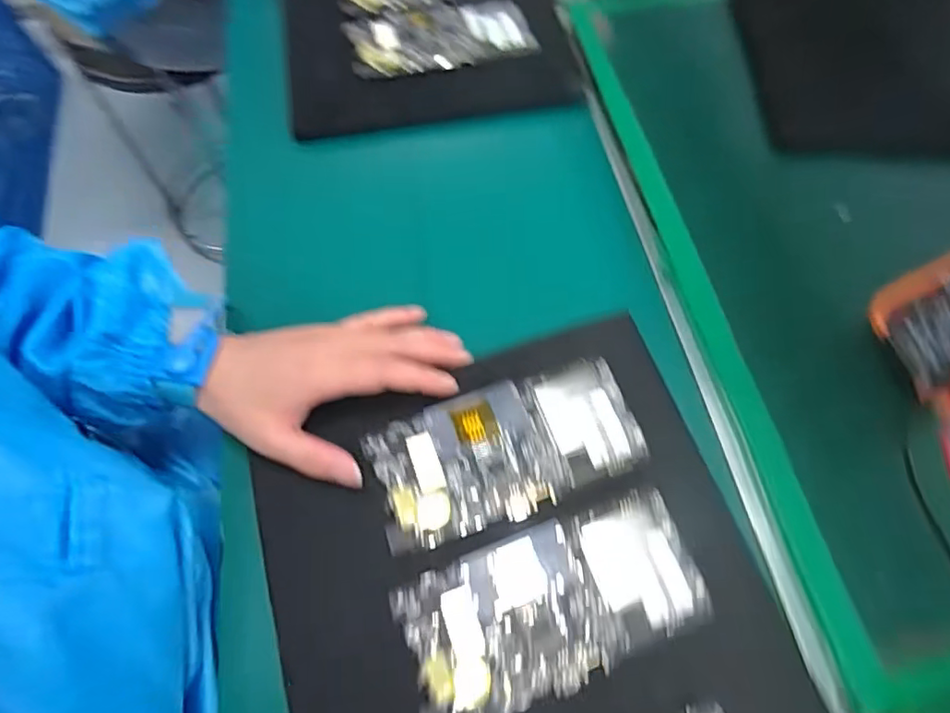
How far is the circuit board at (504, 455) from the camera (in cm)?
33.7
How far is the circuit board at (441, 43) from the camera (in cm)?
50.7
